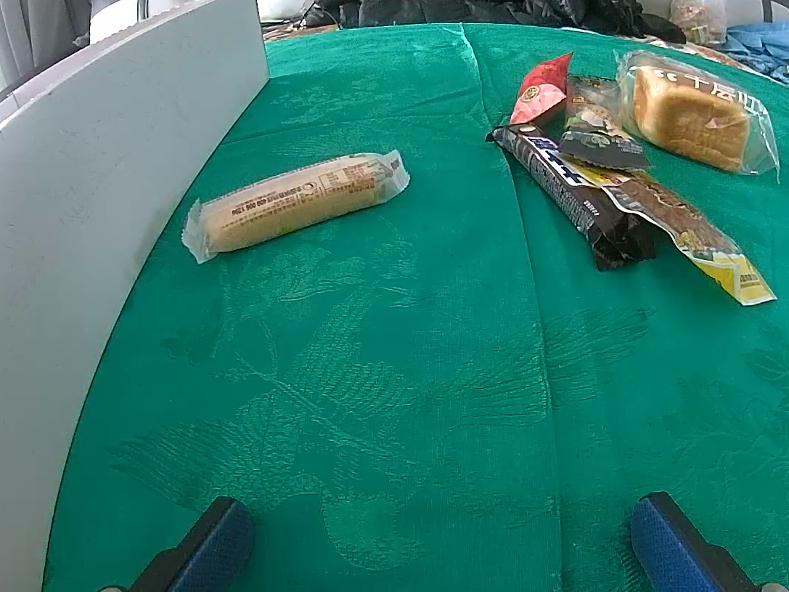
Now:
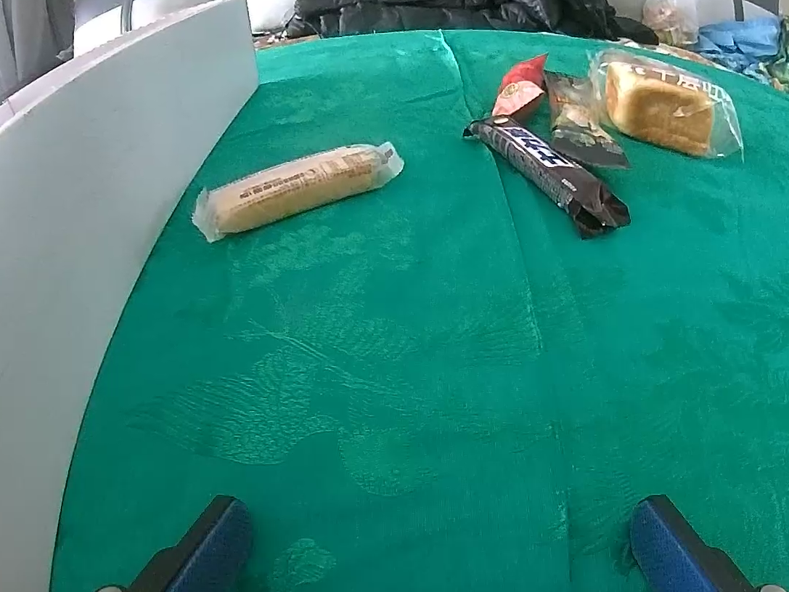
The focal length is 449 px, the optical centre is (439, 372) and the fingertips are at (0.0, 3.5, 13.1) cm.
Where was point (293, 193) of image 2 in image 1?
[288, 210]
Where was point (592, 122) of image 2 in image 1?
[612, 125]
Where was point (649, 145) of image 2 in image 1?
[679, 157]
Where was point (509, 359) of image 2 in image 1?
[512, 418]
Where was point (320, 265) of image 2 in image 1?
[315, 295]
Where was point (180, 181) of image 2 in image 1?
[176, 188]
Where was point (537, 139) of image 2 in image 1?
[561, 152]
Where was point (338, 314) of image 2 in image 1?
[331, 355]
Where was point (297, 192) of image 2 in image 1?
[292, 208]
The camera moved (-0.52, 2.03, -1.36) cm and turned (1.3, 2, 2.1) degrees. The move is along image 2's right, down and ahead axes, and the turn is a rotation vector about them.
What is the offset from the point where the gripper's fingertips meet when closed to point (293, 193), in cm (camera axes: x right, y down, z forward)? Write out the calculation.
In image 1: (288, 210)
Lens distortion: too large to triangulate
Estimated depth: about 18.8 cm
Right of the camera: about -6.7 cm
Down from the camera: about -8.3 cm
Offset = (right, down, depth) - fingertips = (-6.7, -8.3, 18.8) - (0.0, 3.5, 13.1) = (-6.7, -11.8, 5.7) cm
Between the fingers? no
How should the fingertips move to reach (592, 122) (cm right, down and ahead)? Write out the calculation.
In image 1: (612, 125)
Lens distortion: too large to triangulate
Estimated depth: about 20.7 cm
Right of the camera: about 8.4 cm
Down from the camera: about -13.6 cm
Offset = (right, down, depth) - fingertips = (8.4, -13.6, 20.7) - (0.0, 3.5, 13.1) = (8.4, -17.1, 7.6) cm
Between the fingers? no
